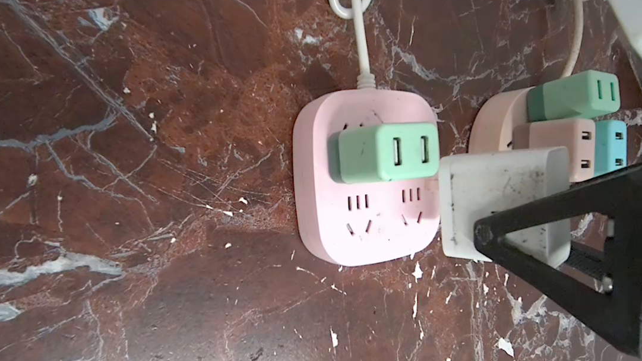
<question>Picture a shutter sliding up over the image from the bottom. Which gets covered first: the pink power strip or the green plug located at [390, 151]?
a. the pink power strip
b. the green plug</question>
<answer>a</answer>
<question>Treated as a south-up map, would the green plug lie to the south of the pink power strip?
a. yes
b. no</question>
<answer>a</answer>
